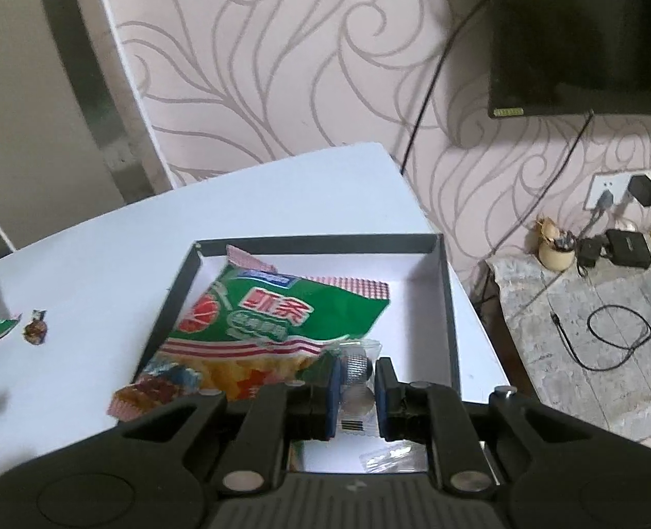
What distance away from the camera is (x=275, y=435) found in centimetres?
7.1

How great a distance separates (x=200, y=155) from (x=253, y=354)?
439 mm

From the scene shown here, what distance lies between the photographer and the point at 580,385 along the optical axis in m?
0.51

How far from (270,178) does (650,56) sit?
566mm

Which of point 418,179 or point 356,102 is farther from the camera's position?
point 418,179

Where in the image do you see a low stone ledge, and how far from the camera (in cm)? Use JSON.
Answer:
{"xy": [582, 400], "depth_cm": 49.4}

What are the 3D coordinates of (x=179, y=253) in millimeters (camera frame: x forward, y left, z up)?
(328, 131, 10)

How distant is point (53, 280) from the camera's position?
1.131ft

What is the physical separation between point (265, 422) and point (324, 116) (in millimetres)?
486

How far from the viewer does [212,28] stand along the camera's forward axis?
39.6 cm

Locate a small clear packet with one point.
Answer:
[355, 371]

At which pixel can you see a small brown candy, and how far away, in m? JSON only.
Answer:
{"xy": [34, 330], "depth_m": 0.277}

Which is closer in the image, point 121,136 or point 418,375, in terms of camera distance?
point 418,375

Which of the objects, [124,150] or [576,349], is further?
[576,349]

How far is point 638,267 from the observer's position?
0.63m

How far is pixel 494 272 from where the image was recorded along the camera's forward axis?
0.71m

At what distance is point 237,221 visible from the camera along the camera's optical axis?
345mm

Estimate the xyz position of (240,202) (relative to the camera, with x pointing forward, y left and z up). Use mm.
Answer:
(365, 82, 59)

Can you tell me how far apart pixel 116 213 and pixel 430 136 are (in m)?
0.44

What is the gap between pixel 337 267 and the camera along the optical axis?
251mm

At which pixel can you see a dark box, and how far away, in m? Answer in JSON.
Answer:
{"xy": [445, 283], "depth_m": 0.210}
